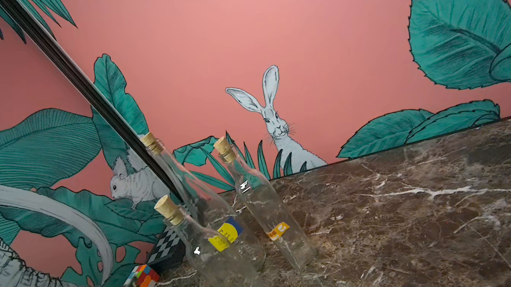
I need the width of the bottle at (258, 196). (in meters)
0.051 meters

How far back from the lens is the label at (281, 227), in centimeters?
43.3 centimeters

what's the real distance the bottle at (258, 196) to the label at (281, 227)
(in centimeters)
7.1 centimeters

